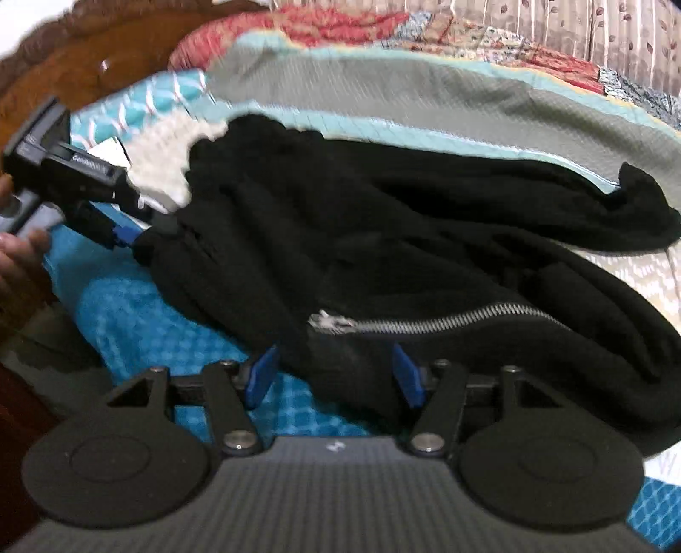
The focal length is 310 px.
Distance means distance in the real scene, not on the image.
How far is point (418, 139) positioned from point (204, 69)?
0.774 metres

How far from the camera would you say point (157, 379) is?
3.09 inches

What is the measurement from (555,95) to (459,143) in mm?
292

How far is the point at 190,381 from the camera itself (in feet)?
0.281

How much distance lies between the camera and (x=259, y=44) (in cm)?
74.0

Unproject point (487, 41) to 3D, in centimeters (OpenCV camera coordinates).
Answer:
(45.0, -68.5, 68.9)

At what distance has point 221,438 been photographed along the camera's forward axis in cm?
5.5

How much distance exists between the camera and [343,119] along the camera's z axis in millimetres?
501

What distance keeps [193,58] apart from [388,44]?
2.019 feet

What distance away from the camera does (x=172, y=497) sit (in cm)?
3.6

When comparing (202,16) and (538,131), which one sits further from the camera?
(202,16)

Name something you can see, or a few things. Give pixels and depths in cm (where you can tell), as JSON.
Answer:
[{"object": "wooden headboard", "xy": [85, 64]}, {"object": "silver zipper", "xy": [425, 323]}, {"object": "pants", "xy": [383, 246]}, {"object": "quilt", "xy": [340, 25], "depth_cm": 84.5}]

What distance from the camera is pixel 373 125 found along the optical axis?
471 mm

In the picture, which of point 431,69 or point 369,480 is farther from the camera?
point 431,69

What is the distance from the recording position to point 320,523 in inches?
1.41

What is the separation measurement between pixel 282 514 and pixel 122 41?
4.021ft

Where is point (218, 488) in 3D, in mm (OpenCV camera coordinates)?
(-20, 36, 41)

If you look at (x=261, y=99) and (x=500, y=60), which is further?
(x=261, y=99)
